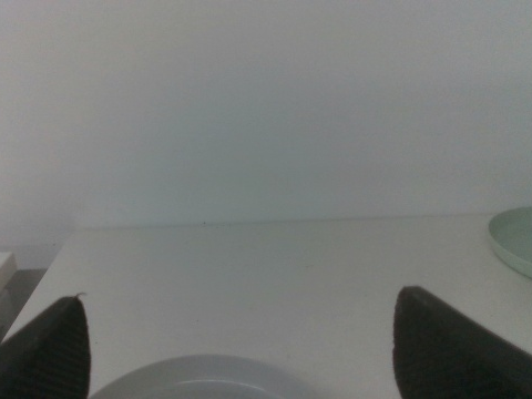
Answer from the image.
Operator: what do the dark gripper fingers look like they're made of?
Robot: Black plastic or rubber
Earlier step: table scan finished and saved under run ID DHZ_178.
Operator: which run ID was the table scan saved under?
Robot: The table scan was saved under run ID DHZ_178.
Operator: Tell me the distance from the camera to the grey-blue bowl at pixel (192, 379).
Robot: 382 millimetres
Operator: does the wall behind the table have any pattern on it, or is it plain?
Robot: The wall is plain, with no visible pattern.
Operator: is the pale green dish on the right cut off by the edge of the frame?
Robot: Yes, the pale green dish runs out of frame on the right.
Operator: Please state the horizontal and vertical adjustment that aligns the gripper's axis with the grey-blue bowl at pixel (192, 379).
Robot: 29 millimetres left, then 197 millimetres down
